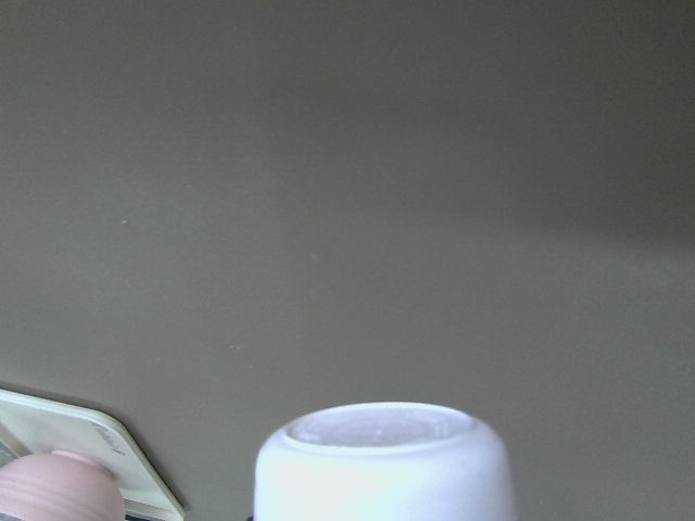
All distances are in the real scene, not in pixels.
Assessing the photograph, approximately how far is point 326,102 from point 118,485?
66.4cm

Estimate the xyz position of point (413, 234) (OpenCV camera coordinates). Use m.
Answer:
(0.034, -0.015, 0.265)

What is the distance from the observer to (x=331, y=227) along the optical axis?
27.4 cm

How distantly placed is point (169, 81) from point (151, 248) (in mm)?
123

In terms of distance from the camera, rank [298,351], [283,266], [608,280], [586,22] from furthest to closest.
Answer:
[298,351]
[283,266]
[608,280]
[586,22]

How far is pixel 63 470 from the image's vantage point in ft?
2.001

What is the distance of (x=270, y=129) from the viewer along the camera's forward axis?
0.781 feet

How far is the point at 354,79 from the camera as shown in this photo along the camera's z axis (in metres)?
0.211

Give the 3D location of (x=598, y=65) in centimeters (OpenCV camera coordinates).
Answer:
(9.3, -7.3, 18.6)

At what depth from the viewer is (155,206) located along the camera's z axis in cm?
29.3

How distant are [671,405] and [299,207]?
0.262 m

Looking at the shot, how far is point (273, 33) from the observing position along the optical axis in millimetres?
205

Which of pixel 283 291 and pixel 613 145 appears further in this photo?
pixel 283 291

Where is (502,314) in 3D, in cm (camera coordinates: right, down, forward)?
(8.9, 2.9, 29.1)

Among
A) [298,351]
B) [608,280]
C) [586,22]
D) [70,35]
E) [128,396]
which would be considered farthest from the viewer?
[128,396]

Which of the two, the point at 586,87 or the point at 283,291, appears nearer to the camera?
the point at 586,87

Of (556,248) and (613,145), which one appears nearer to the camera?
(613,145)

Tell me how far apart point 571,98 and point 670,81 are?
0.034 m

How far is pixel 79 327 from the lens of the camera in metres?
0.416

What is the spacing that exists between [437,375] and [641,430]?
142 mm

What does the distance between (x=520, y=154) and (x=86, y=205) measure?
250 mm

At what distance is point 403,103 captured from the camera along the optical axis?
0.214m

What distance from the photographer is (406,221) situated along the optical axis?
10.20 inches
